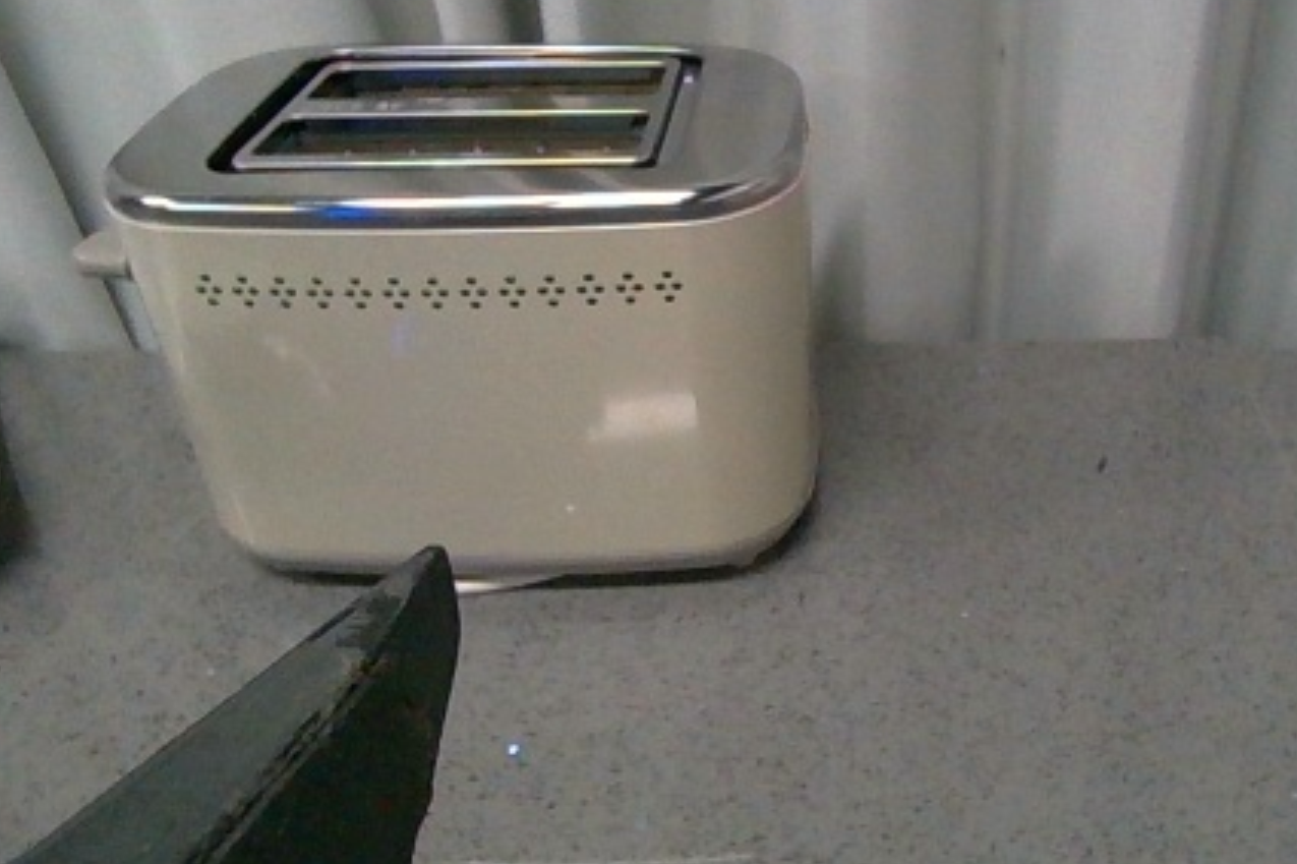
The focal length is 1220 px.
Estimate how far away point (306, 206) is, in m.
0.401
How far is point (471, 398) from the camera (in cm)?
44.0
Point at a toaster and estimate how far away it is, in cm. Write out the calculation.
Location: (480, 328)
Edge pixels: (154, 317), (810, 317)
Size in pixels = 810 - 154 = 656 px
Real size ≈ 23.6 cm
Distance = focal length · real size / size in pixels = 1220 · 23.6 / 656 = 43.9 cm
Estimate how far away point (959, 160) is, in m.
0.656
